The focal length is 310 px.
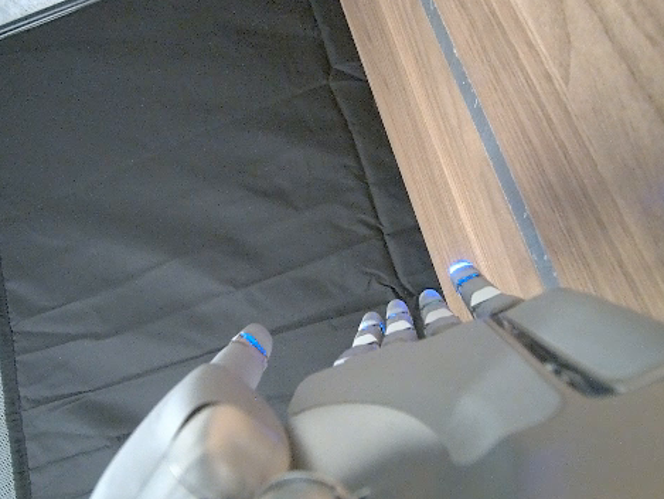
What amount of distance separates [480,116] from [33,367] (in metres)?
0.838

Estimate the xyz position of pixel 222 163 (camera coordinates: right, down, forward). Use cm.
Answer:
(-20.9, -14.9, 60.5)

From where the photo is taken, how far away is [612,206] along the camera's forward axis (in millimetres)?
155

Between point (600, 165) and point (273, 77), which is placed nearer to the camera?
point (600, 165)

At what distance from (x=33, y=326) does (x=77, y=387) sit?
5.93 inches

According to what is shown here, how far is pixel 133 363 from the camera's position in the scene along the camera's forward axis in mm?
569

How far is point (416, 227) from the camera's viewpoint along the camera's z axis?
539mm

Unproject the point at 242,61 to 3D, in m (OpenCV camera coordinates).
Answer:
(-0.177, -0.339, 0.635)

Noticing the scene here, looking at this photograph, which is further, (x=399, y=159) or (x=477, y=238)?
(x=399, y=159)

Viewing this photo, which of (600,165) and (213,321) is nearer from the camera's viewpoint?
(600,165)

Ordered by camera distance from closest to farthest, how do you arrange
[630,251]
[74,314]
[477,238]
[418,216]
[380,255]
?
[630,251], [477,238], [418,216], [380,255], [74,314]

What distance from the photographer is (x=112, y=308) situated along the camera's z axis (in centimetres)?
59.0

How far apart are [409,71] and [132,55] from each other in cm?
61.7

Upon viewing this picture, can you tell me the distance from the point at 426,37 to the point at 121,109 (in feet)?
2.077

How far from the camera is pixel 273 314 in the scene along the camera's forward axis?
550 mm

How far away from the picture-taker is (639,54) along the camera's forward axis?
0.127 meters

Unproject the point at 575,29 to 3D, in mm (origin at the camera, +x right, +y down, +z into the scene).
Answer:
(112, -92, 151)

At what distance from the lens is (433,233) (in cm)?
44.1

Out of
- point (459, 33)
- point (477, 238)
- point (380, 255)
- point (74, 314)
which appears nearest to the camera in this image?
point (459, 33)

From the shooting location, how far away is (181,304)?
1.883 ft

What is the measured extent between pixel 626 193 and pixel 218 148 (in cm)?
60.4

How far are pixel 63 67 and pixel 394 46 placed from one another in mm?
732

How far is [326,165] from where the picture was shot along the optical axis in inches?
22.77
